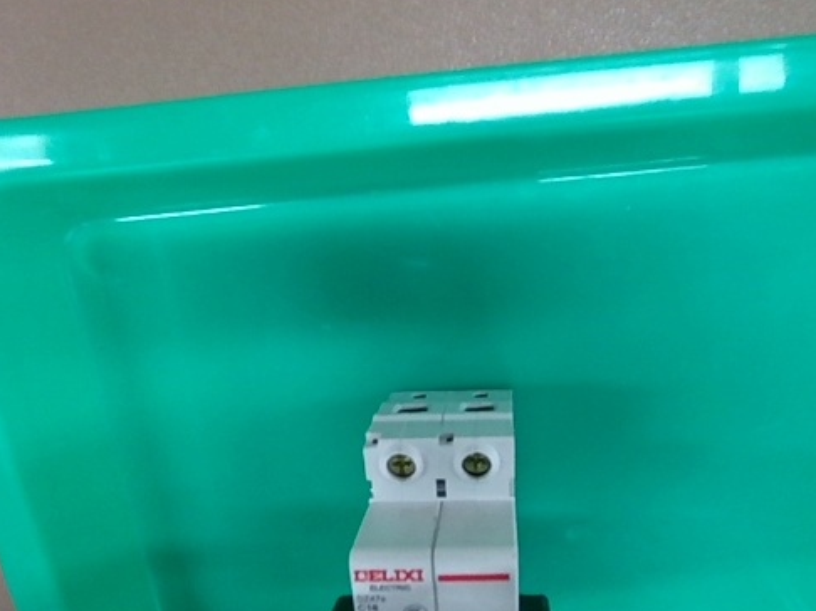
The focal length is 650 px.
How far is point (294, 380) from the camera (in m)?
0.190
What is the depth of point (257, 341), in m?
0.187
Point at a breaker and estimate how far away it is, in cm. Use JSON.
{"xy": [440, 526], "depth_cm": 14.6}
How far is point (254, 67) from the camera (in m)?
0.166
